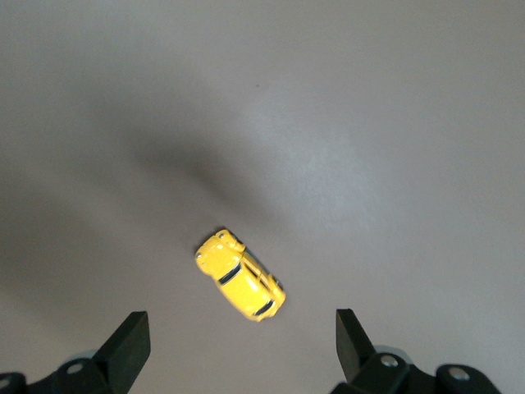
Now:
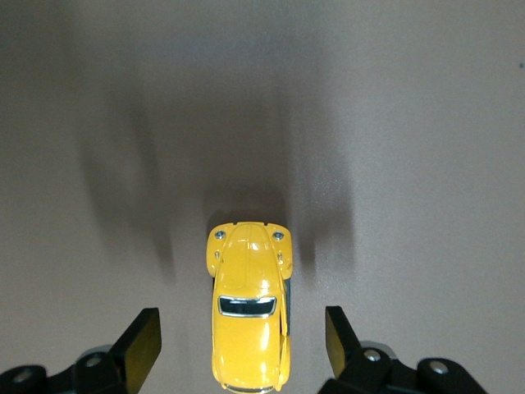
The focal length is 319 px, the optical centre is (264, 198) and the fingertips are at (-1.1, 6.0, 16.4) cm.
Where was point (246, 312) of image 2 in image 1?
[231, 276]
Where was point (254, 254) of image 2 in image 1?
[218, 252]
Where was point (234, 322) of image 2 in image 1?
[230, 284]
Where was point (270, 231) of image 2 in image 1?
[217, 235]
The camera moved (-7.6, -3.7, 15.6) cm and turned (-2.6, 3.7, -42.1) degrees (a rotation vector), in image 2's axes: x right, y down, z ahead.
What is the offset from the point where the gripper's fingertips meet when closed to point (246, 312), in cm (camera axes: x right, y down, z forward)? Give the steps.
Match in image 1: (231, 276)
Lens distortion: small
Without the rotation = (231, 276) rotated by (2.6, -3.7, 42.1) degrees = (173, 213)
Shift in y = 213 - 312 = -99 px
Pixels from centre = 213 - 198 = 15 px
Depth = (focal length * move down - pixels from centre * move ahead) / shift = (319 * (-3.7) - 15 * 15.6) / (-99) = (-1180.3 - 234) / (-99) = -1414.3 / (-99) = 14.3 cm
Right of the camera = (x - centre x) * depth / focal length = (246 - 264) * 14.3 / 319 = -0.8 cm
Down from the camera = (y - centre y) * depth / focal length = (312 - 198) * 14.3 / 319 = 5.1 cm
Offset = (right, down, depth) - fingertips = (-0.8, 5.1, 14.3) - (-1.1, 6.0, 16.4) = (0.3, -0.9, -2.1) cm
Between the fingers? maybe
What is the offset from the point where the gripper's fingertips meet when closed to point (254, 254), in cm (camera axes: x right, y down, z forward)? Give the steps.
Match in image 1: (218, 252)
Lens distortion: small
Without the rotation = (218, 252) rotated by (2.6, -3.7, 42.1) degrees = (179, 187)
Shift in x = 179 - 254 = -75 px
Pixels from centre = 179 - 264 = -85 px
Depth = (focal length * move right - pixels from centre * move ahead) / shift = (319 * (-7.6) - (-85) * 15.6) / (-75) = (-2424.4 - (-1326)) / (-75) = -1098.4 / (-75) = 14.6 cm
Right of the camera = (x - centre x) * depth / focal length = (254 - 264) * 14.6 / 319 = -0.5 cm
Down from the camera = (y - centre y) * depth / focal length = (254 - 198) * 14.6 / 319 = 2.6 cm
Offset = (right, down, depth) - fingertips = (-0.5, 2.6, 14.6) - (-1.1, 6.0, 16.4) = (0.6, -3.4, -1.8) cm
Between the fingers? no
